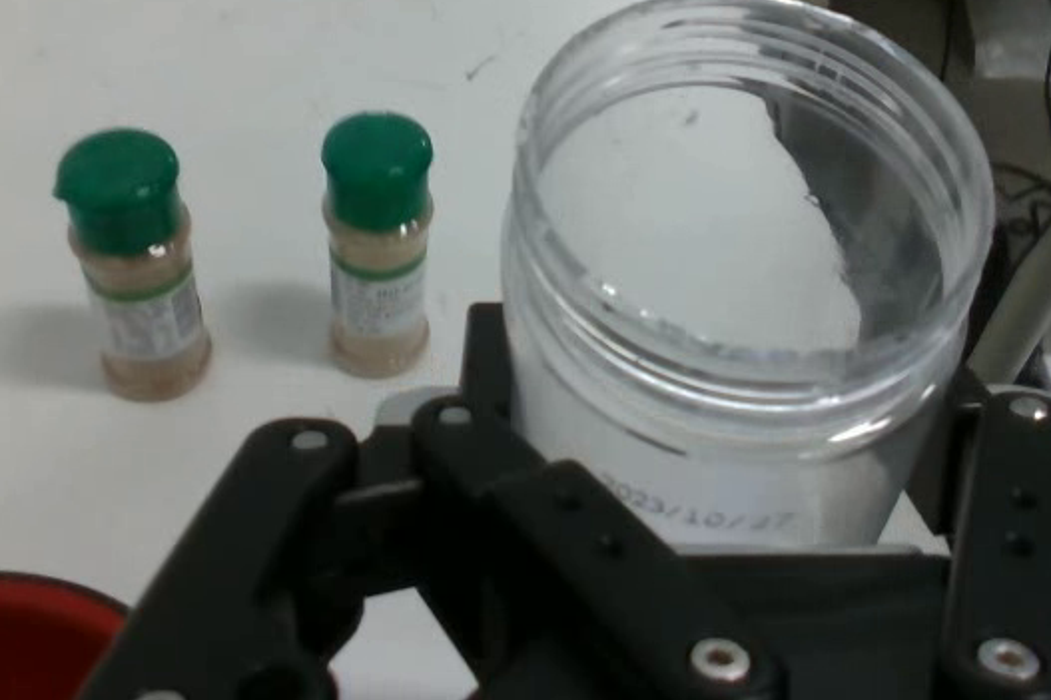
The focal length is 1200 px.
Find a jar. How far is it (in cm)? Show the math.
Location: (116, 180)
Endpoints: (86, 278), (190, 250)
Apparent size = sqrt((190 - 86)^2 + (278 - 250)^2) = 108 px
Actual size: about 3.3 cm
Distance from the camera = focal length * actual size / apparent size = 1200 * 3.3 / 108 = 36.7 cm
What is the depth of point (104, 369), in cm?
43.3
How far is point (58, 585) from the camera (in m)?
0.319
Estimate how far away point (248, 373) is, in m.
0.442
